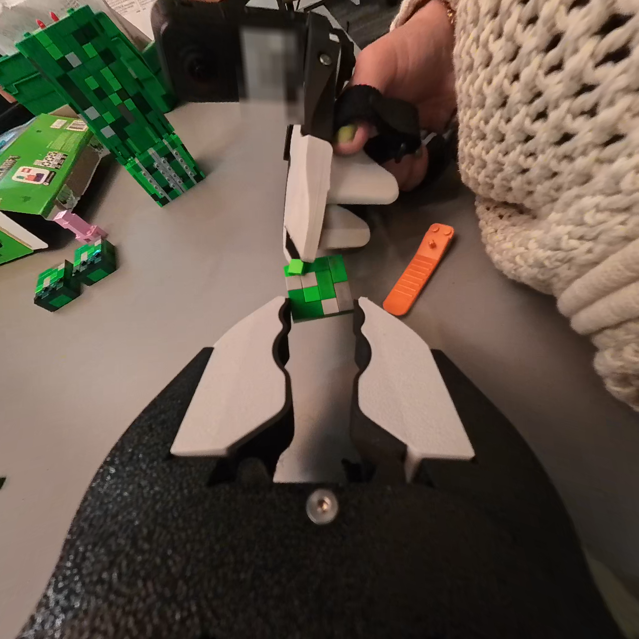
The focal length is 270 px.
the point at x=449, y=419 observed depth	7 centimeters
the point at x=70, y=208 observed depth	35 centimeters
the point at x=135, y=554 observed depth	4 centimeters
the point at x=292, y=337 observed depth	18 centimeters
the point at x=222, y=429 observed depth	7 centimeters
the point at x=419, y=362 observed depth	9 centimeters
